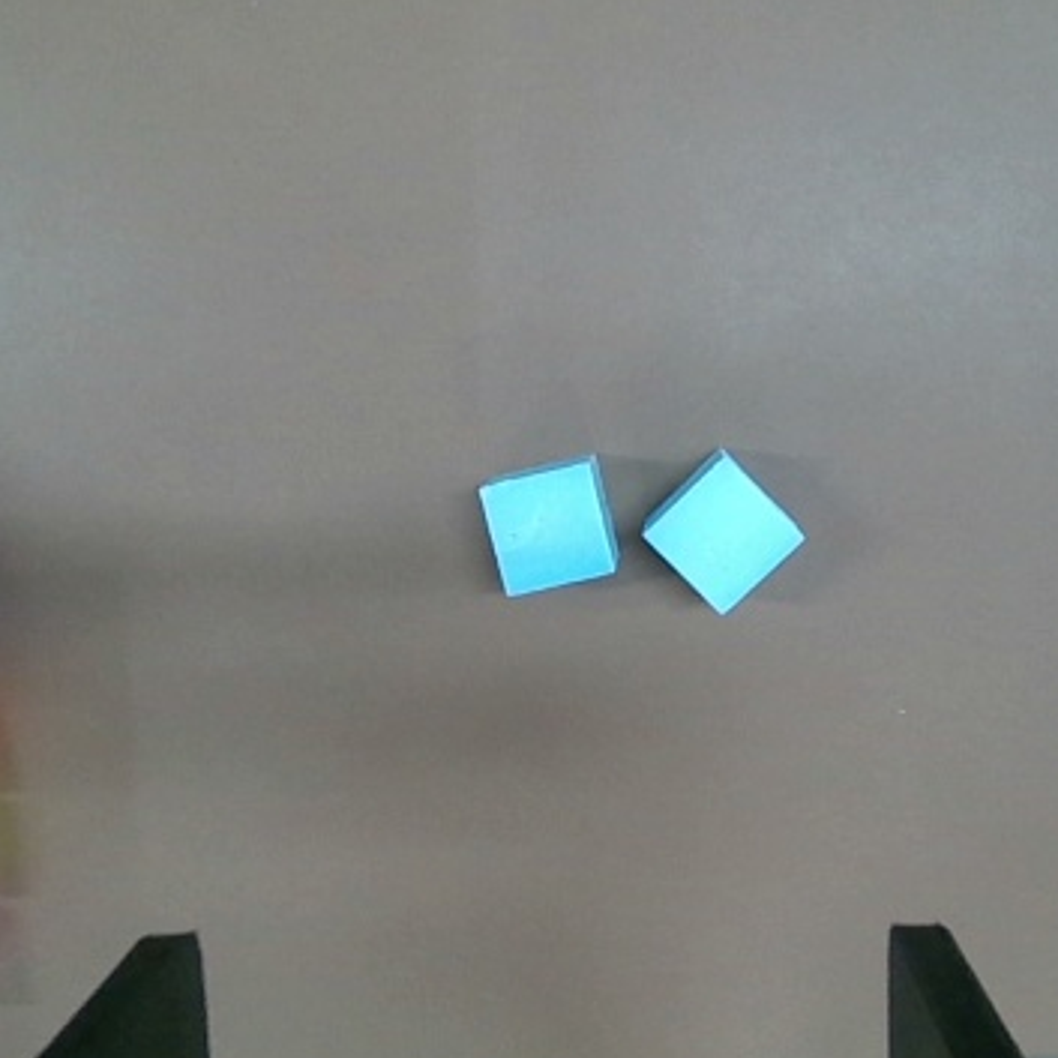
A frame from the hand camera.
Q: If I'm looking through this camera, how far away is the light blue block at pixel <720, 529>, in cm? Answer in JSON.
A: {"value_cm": 60.7}
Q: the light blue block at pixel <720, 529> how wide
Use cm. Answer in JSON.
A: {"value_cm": 6.4}
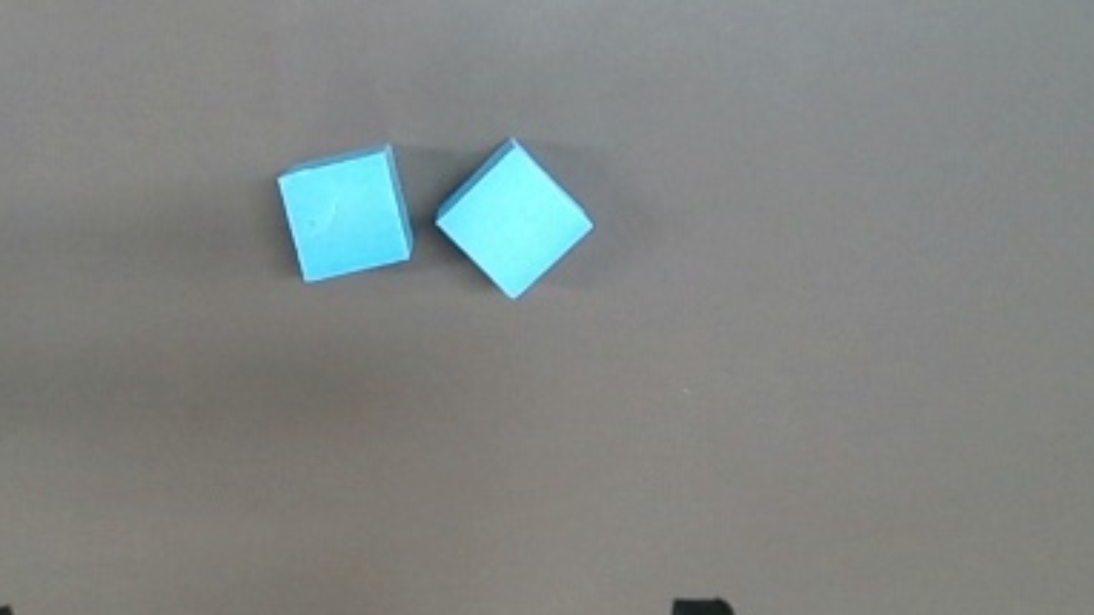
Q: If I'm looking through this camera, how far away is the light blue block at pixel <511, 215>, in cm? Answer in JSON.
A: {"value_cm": 60.0}
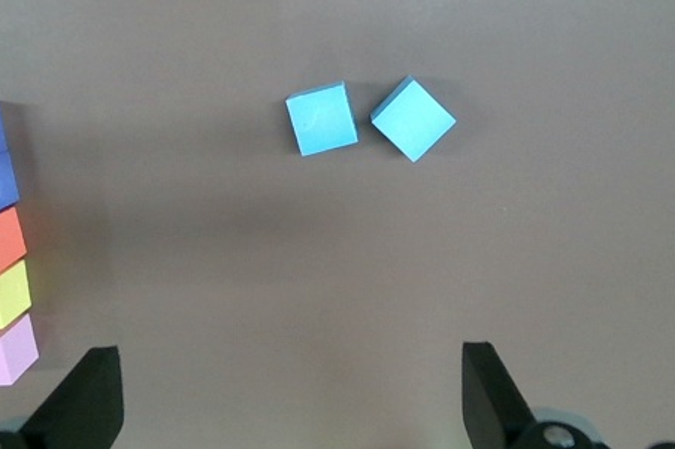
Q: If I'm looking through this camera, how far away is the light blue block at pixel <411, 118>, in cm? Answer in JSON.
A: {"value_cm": 58.1}
